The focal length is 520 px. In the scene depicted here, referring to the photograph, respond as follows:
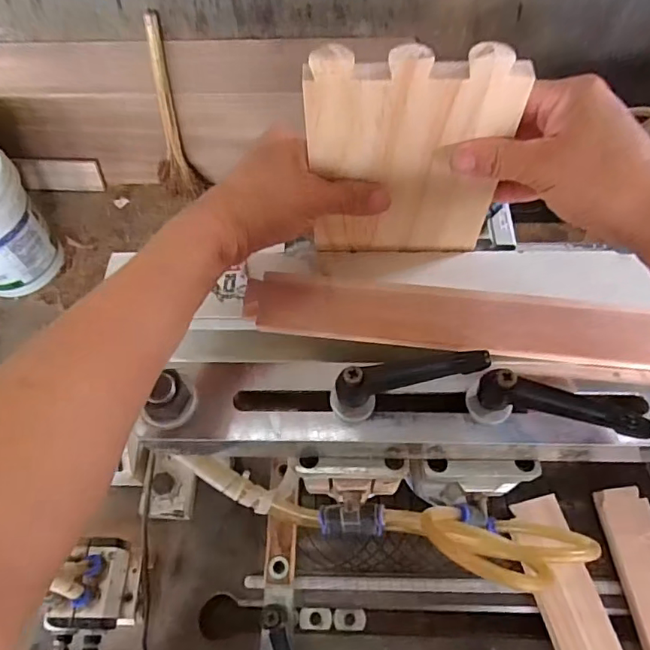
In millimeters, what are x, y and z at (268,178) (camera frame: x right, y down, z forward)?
(-34, -87, 308)

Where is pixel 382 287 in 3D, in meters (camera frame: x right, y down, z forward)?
(0.039, -0.026, 0.353)

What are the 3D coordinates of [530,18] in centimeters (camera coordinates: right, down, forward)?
(54.2, -80.8, 135.8)

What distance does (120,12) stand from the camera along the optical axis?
4.559ft

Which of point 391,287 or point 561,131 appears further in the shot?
point 391,287

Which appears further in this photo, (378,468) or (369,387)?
(378,468)

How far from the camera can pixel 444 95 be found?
27.5 cm

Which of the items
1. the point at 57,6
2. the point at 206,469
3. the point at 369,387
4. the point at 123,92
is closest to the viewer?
the point at 369,387

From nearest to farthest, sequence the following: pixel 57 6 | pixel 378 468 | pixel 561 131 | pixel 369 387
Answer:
pixel 561 131
pixel 369 387
pixel 378 468
pixel 57 6

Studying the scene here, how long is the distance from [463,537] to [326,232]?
0.226m

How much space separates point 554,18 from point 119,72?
1.228m

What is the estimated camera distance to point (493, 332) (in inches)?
13.56

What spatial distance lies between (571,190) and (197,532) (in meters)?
0.416

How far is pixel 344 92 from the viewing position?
0.276 m

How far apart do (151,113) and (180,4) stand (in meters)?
0.360

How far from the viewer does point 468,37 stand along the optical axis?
4.589ft

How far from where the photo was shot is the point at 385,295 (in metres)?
0.351

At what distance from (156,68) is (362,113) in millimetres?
1430

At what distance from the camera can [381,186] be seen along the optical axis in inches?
12.98

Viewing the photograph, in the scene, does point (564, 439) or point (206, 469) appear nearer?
point (564, 439)

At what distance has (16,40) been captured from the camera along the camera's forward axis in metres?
1.459

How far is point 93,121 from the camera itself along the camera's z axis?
1.654m

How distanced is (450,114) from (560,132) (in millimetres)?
60
